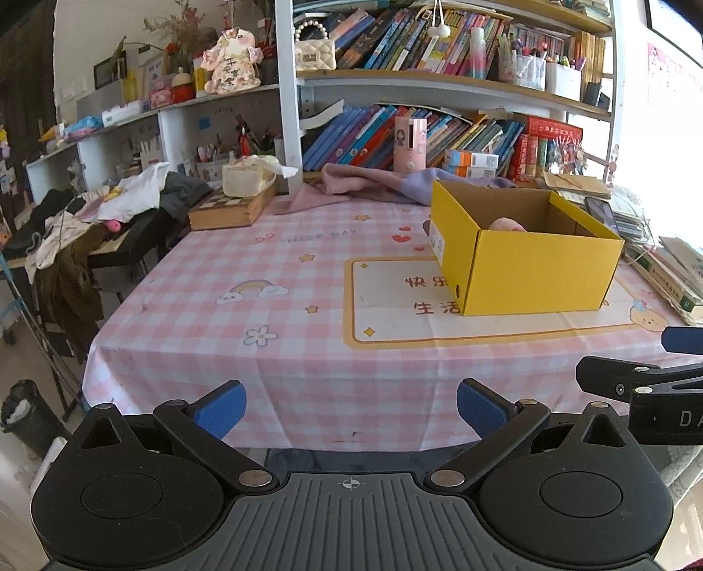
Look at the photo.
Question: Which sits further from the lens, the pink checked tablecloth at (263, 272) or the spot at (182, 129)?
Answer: spot at (182, 129)

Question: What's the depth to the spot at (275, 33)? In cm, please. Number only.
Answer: 59.6

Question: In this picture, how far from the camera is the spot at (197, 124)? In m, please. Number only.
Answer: 0.951

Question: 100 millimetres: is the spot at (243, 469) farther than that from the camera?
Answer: Nope.

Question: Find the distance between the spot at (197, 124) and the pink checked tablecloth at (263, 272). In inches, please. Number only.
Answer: 33.6

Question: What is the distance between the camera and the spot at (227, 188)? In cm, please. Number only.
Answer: 65.5

